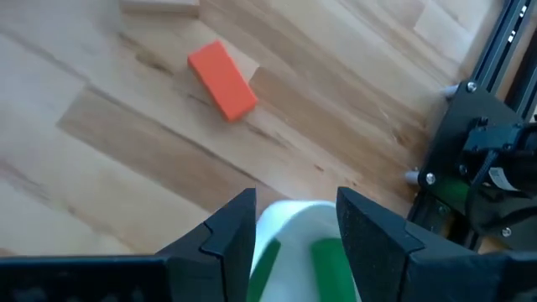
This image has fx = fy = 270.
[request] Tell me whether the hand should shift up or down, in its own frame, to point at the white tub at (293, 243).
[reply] Down.
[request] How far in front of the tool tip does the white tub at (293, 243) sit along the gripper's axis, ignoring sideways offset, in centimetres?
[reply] About 10.1 cm.
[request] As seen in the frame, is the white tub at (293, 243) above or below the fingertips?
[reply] Below.
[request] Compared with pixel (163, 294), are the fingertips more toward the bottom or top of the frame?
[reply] Top.
